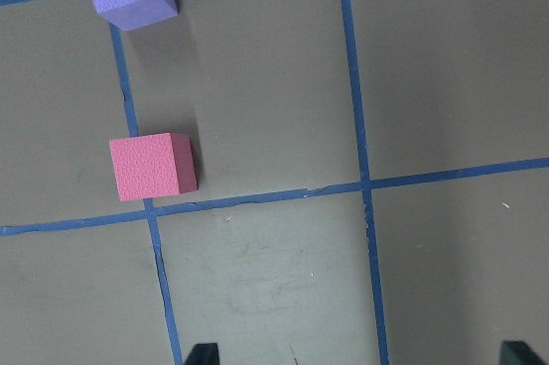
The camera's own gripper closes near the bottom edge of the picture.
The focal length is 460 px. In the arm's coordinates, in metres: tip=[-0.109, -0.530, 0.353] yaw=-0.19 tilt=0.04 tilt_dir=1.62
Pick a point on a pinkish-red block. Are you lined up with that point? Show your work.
Pinkish-red block: at (153, 166)
Going straight down, the gripper lands at: (347, 218)
Gap right in the image ≈ -0.185 m
Gap up in the image ≈ 0.061 m
Image right, in the arm's axes = (cos(yaw), sin(yaw)) = (cos(-0.19), sin(-0.19)) = (0.982, -0.189)
Image up, in the arm's axes = (-sin(yaw), cos(yaw)) = (0.189, 0.982)
Move = gap right · image right + gap up · image up = -0.185 · (0.982, -0.189) + 0.061 · (0.189, 0.982) = (-0.170, 0.095) m
New position = tip + move = (-0.109, -0.530) + (-0.170, 0.095) = (-0.279, -0.435) m
Length of the move = √((-0.170)² + 0.095²) = 0.195 m
Lined up (within 0.02 m)? 0.195 ≥ 0.02, so no
